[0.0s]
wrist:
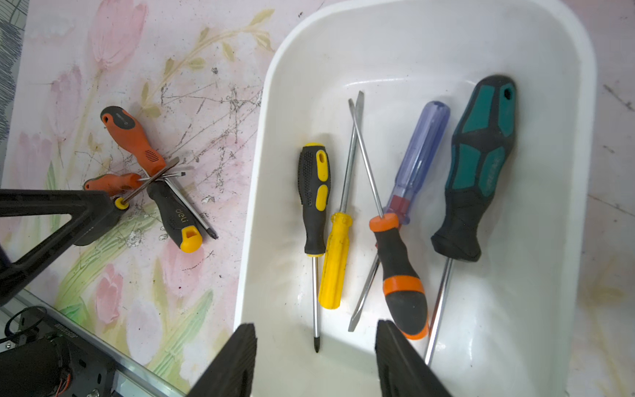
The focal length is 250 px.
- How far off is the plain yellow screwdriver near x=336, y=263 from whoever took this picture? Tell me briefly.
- Maybe 18.9 cm.
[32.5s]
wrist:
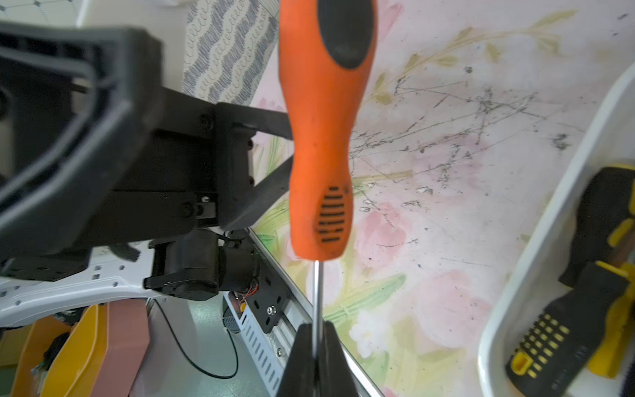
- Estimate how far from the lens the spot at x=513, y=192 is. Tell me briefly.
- Depth: 22.0 cm.
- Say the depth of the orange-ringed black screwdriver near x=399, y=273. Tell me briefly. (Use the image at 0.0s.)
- 16.3 cm.
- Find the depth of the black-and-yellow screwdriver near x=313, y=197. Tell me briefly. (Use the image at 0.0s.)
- Roughly 19.2 cm from the viewpoint.
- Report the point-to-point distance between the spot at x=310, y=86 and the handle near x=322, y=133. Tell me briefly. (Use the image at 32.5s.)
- 1.1 cm
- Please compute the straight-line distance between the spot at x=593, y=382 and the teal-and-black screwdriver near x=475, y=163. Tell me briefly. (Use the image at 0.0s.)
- Around 14.2 cm.
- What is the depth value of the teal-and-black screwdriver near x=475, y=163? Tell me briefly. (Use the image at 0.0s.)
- 15.0 cm from the camera.
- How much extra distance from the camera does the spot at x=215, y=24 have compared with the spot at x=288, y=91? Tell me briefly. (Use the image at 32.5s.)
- It's 43.5 cm farther away.
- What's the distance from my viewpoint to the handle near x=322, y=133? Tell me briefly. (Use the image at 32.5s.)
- Close to 6.6 cm.
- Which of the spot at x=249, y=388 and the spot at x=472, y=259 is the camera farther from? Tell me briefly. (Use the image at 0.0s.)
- That's the spot at x=472, y=259.
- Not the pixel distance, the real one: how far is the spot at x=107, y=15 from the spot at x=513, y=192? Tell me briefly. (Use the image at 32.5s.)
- approx 29.8 cm
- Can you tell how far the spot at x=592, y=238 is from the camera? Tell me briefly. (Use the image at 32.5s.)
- Its depth is about 17.0 cm.
